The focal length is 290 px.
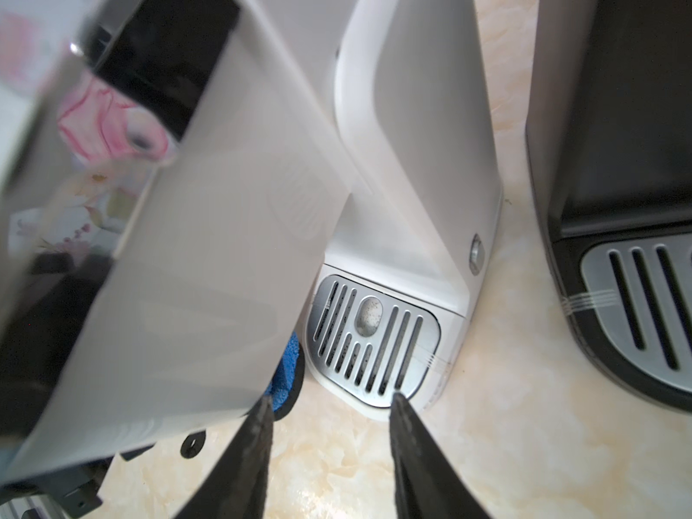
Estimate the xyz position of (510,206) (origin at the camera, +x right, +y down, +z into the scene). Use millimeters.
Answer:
(119, -36, 218)

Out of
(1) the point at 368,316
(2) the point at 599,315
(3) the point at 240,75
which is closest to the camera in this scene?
(3) the point at 240,75

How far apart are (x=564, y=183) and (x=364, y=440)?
0.656ft

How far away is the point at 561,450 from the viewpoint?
0.563 feet

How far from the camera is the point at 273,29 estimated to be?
0.198ft

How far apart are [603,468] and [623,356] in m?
0.057

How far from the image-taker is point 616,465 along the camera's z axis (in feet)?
0.527

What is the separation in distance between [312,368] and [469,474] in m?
0.119

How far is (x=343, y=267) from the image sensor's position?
23.4 cm

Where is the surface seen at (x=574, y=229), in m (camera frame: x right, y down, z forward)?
(0.132, -0.017, 0.176)

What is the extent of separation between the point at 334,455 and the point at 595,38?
0.258 metres

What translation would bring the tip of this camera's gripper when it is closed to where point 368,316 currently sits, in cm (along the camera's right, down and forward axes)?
(2.0, -0.8, 12.1)

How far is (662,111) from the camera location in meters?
0.107

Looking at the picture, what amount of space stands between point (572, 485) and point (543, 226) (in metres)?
0.135

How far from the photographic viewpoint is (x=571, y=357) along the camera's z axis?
0.589 feet

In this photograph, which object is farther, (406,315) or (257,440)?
(406,315)

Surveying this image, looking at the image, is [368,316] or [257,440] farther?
[368,316]

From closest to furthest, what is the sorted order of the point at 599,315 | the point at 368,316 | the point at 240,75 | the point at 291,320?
the point at 240,75 → the point at 291,320 → the point at 599,315 → the point at 368,316

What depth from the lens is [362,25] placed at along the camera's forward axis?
0.070 meters

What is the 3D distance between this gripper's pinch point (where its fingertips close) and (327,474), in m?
0.166

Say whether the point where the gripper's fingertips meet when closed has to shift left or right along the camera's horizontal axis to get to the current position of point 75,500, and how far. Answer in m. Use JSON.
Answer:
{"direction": "left", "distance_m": 0.134}

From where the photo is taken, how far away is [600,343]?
16.1cm

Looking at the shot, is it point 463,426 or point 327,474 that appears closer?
point 463,426

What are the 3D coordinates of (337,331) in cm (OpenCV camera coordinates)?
(-0.8, 5.1, 22.6)

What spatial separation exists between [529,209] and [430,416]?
151 mm

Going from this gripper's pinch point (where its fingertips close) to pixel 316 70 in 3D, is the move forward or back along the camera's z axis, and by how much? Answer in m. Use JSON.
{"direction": "back", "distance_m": 0.028}

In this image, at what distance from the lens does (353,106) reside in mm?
72
